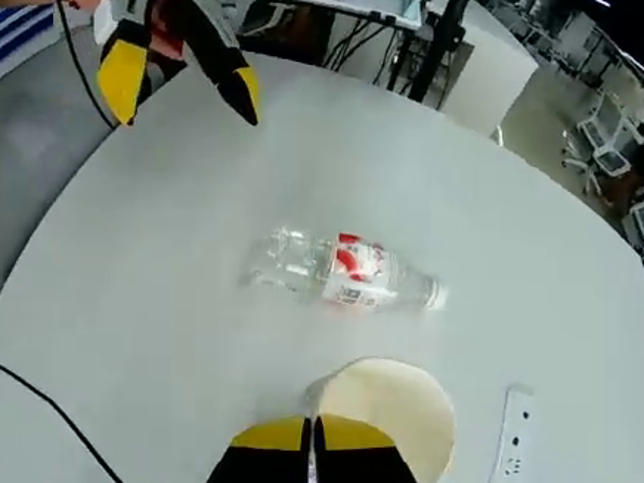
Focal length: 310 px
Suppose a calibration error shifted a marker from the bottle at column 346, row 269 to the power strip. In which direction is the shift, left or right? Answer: Right.
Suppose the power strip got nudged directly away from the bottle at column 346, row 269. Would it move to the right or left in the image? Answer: Right.
